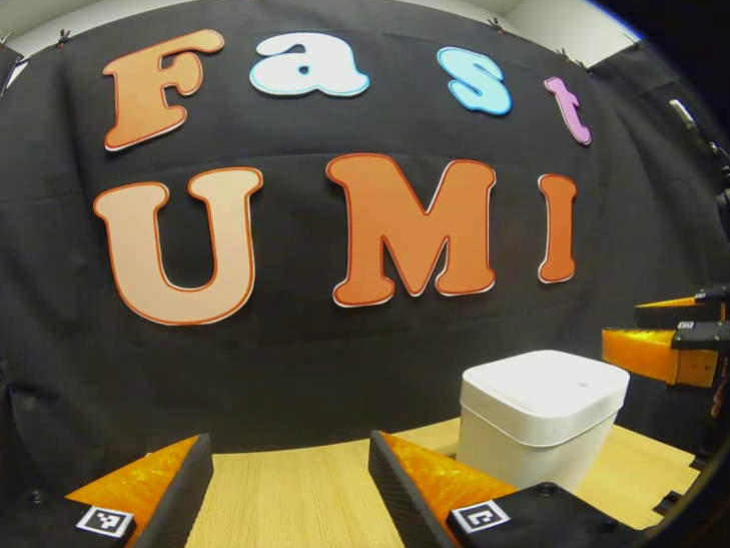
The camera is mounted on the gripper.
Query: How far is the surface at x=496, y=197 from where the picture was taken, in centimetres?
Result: Approximately 65.3 centimetres.
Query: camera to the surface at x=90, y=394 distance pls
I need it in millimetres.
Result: It's 426 millimetres away.
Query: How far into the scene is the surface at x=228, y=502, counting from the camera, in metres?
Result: Somewhere near 0.389 metres.
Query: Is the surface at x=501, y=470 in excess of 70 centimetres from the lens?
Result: no
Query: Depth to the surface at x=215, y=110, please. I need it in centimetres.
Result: 48.8 centimetres, roughly.
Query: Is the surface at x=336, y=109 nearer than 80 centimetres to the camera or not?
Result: yes
